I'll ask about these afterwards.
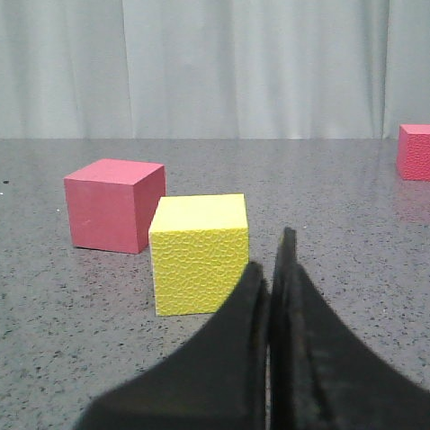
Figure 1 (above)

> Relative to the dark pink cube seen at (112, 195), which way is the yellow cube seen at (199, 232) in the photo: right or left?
right
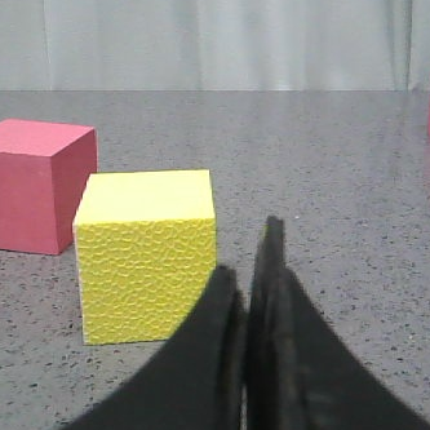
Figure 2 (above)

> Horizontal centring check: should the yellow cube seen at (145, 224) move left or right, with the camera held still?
right
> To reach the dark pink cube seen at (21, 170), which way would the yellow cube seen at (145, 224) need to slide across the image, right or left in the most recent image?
left
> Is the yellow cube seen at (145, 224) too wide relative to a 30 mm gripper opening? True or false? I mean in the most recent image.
true
